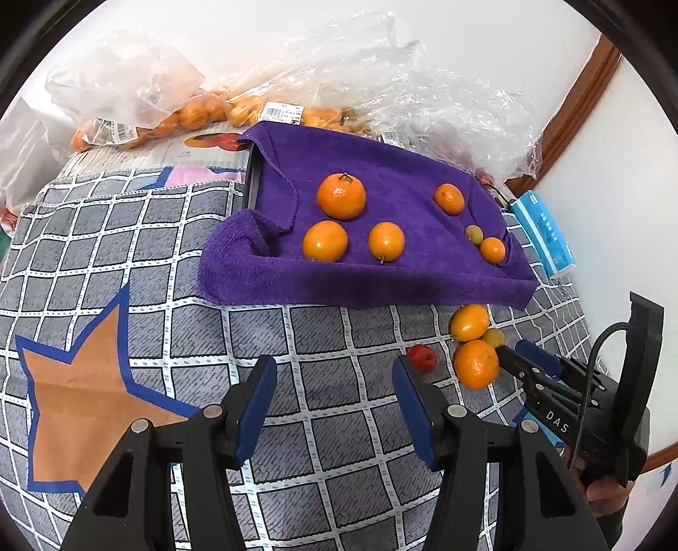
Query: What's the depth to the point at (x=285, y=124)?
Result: 0.248 metres
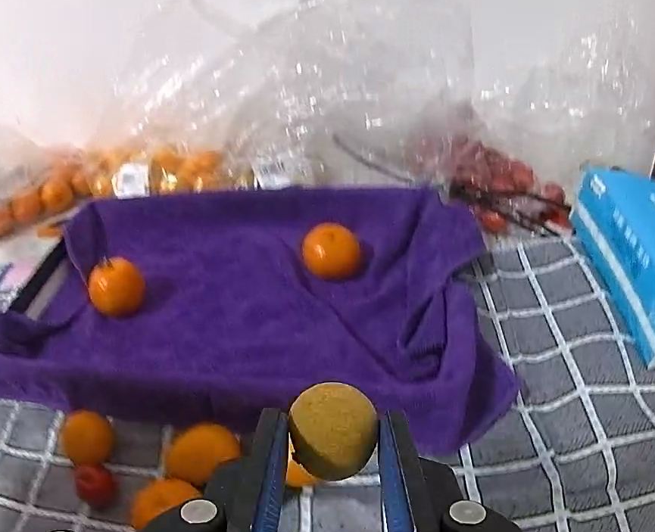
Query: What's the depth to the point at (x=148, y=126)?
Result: 0.452 metres
